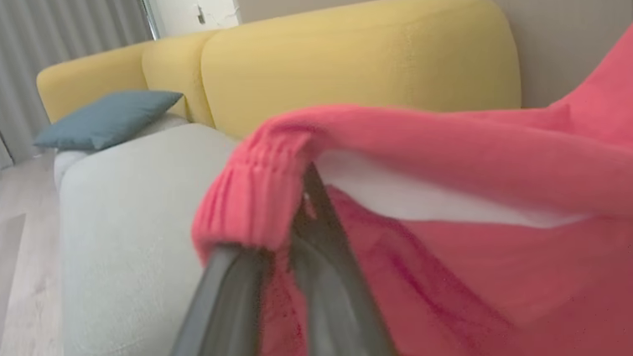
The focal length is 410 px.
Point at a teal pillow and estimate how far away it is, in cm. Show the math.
Pixel: (109, 120)
Endpoints: (57, 148), (167, 91)
Size in the image = √((167 − 57)² + (148 − 91)²) = 124 px
True size ≈ 49.7 cm
Distance = focal length × true size / size in the image = 410 × 49.7 / 124 = 164.3 cm
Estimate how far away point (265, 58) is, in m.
1.10
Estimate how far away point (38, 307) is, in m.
1.27
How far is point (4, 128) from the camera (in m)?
3.23
